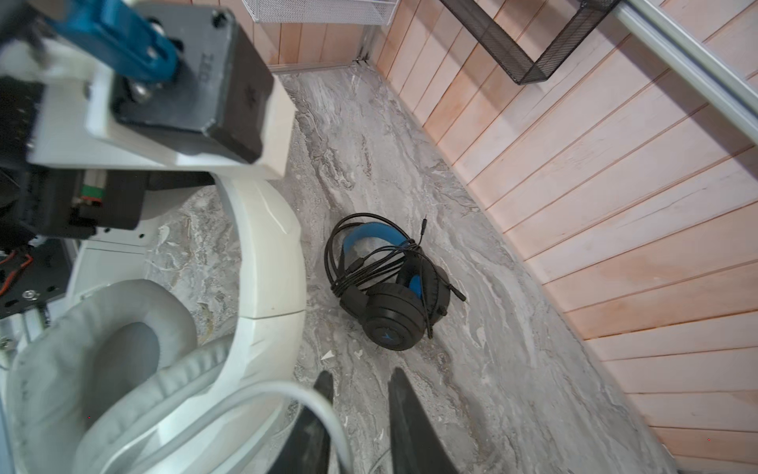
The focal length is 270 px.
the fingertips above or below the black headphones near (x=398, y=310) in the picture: below
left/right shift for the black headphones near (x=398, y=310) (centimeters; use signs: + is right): +5.4
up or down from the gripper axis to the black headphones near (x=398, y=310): down
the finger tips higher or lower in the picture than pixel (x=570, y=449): higher
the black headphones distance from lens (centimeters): 35.5
